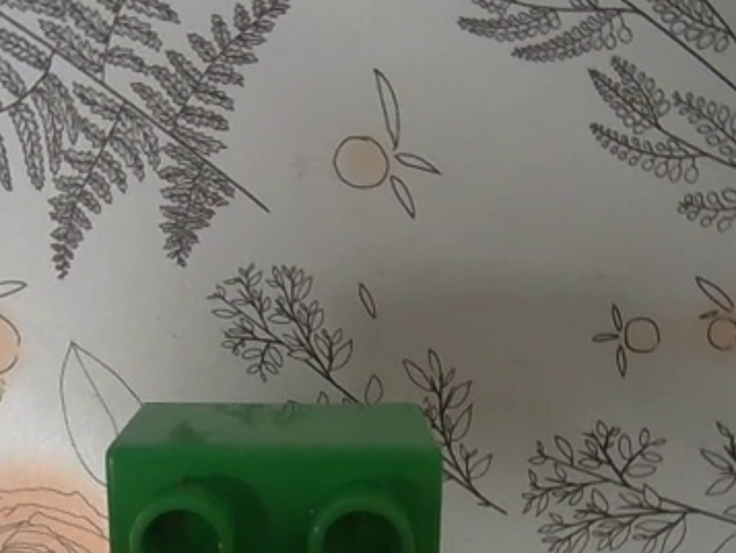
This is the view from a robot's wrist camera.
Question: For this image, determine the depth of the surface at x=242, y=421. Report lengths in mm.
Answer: Roughly 84 millimetres

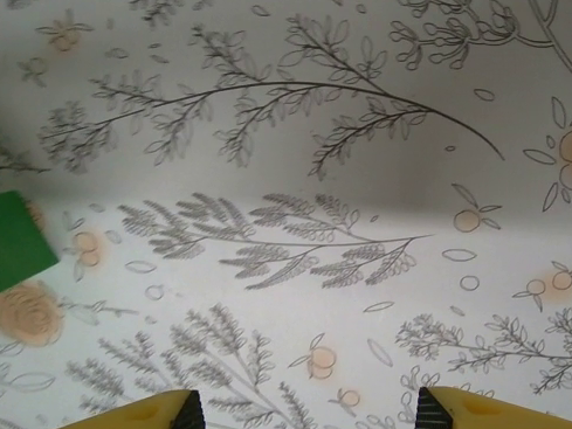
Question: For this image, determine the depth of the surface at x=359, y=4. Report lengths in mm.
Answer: Roughly 146 millimetres

